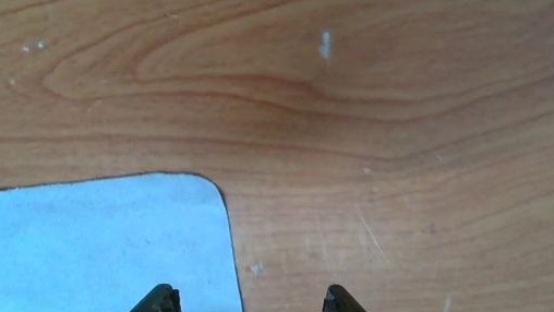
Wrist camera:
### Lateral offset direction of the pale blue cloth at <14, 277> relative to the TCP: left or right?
Easy: left.

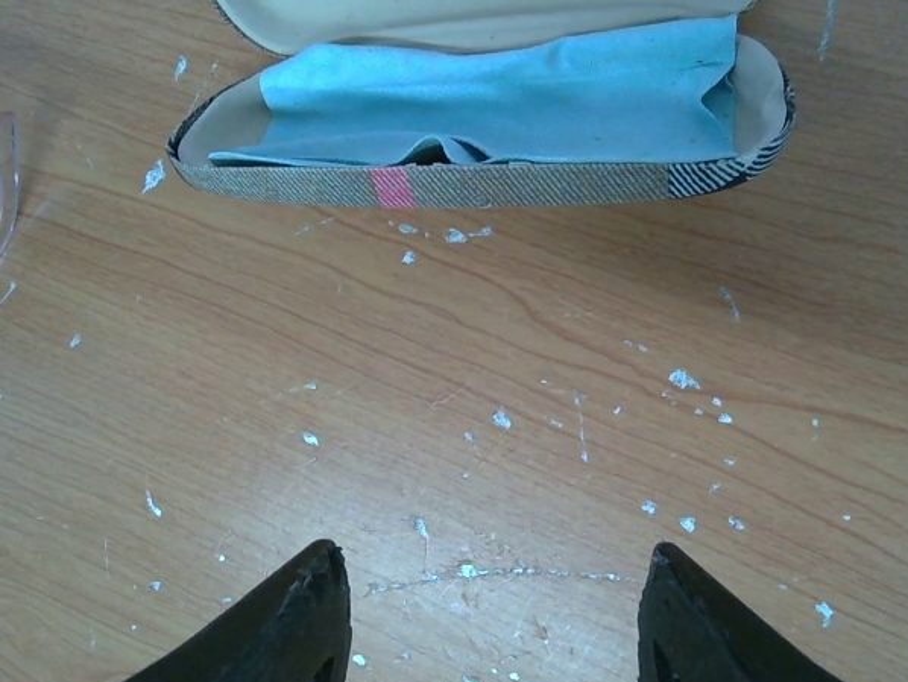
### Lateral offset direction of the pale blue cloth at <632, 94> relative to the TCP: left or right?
Easy: right.

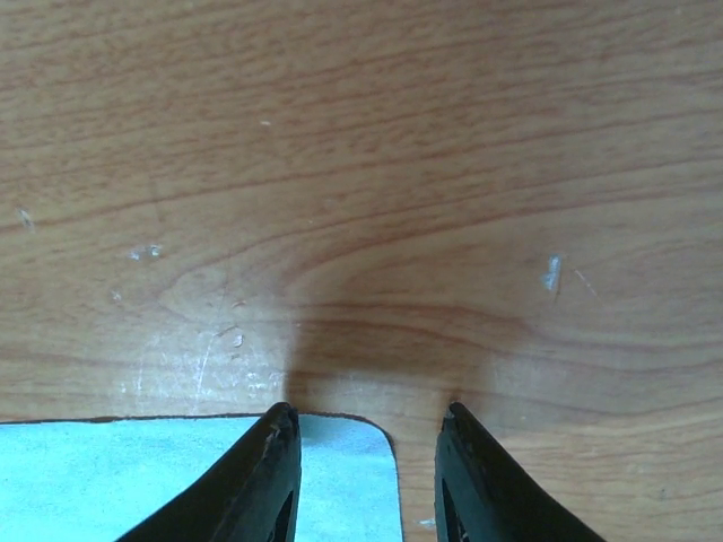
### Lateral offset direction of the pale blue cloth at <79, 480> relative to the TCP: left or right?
Easy: left.

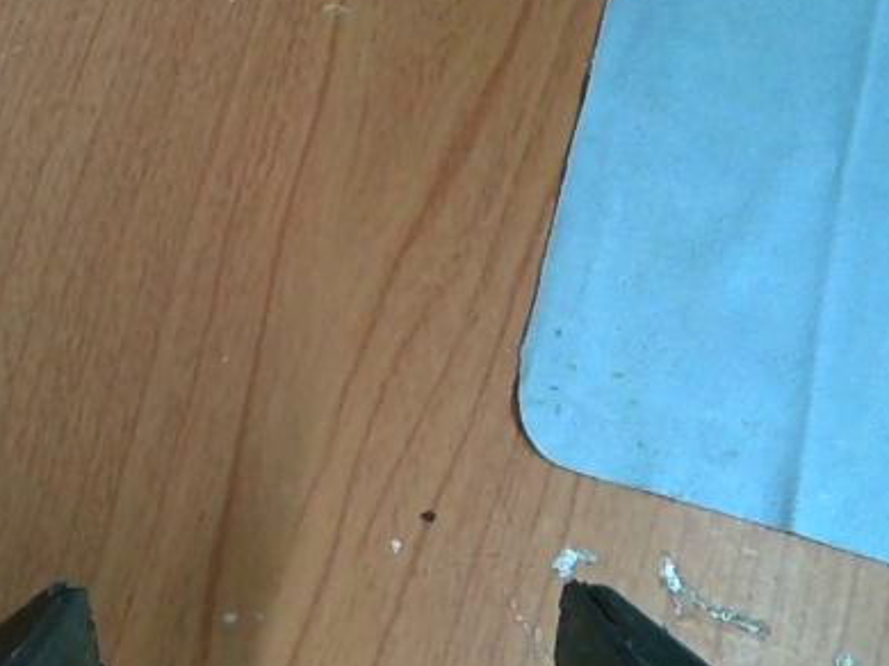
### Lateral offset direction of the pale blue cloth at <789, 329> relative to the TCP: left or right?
Easy: right.

